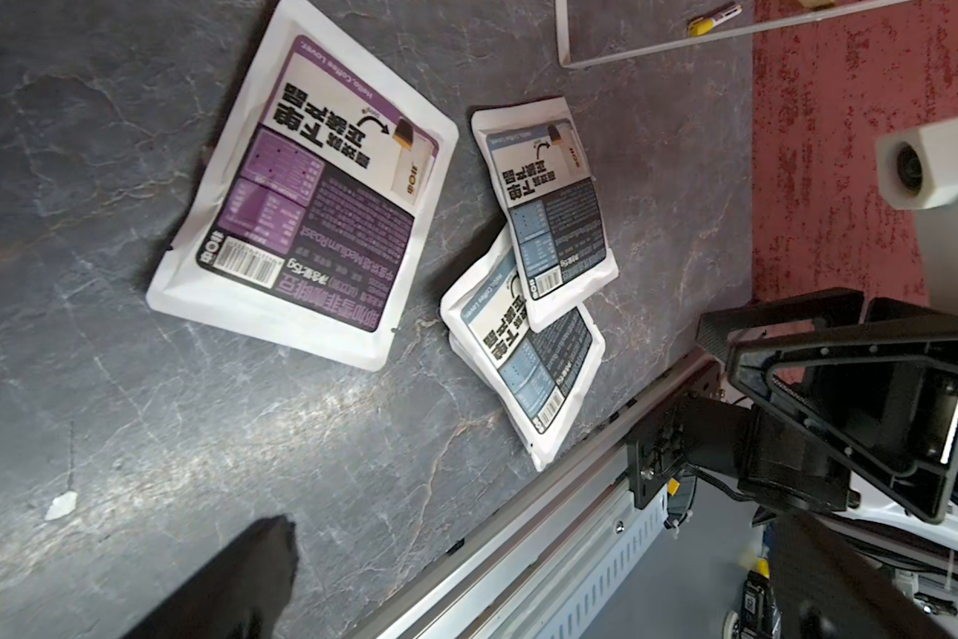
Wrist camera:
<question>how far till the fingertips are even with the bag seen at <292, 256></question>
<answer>11.4 cm</answer>
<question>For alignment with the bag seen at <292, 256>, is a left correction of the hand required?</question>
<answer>Yes</answer>
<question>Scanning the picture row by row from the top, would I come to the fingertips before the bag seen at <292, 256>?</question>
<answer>No</answer>
